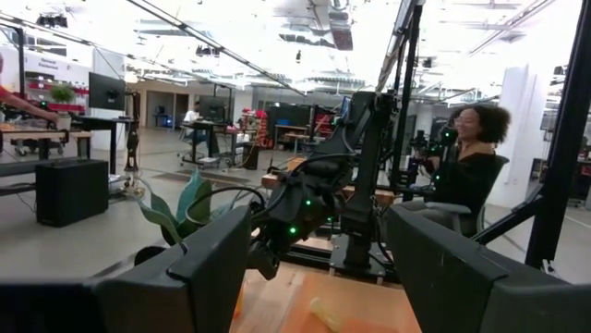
lens-to-spot at column 533, row 79 distance (feet):
13.1
lens-to-spot at column 515, row 90 distance (feet):
13.7
lens-to-spot at column 73, row 168 distance (feet):
9.9
lens-to-spot at column 283, row 44 distance (feet):
17.4
lens-to-spot at column 384, row 251 distance (feet):
2.4
lens-to-spot at column 381, row 20 distance (feet):
14.0
estimated 3D distance, the spot at column 515, row 90 to the spot at column 283, row 44 (feet):
12.0
measured depth of the spot at column 219, row 125 (feet):
18.1
